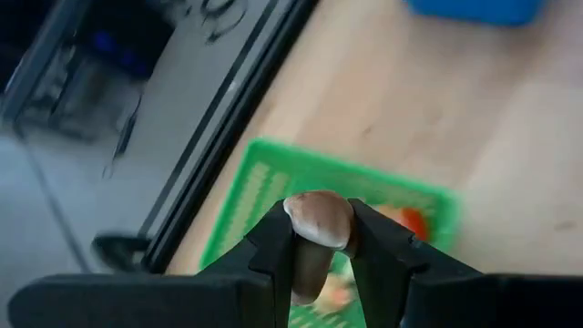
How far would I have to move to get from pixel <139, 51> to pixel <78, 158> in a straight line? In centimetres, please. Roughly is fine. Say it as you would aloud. ninety-eight centimetres
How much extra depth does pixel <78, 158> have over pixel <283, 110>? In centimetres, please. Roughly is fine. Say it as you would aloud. one hundred ninety-seven centimetres
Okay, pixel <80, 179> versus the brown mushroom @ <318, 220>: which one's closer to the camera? the brown mushroom @ <318, 220>
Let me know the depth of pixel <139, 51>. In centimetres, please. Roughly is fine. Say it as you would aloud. two hundred four centimetres
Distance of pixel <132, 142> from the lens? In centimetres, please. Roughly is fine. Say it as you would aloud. one hundred ninety-five centimetres
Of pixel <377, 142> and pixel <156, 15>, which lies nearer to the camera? pixel <377, 142>
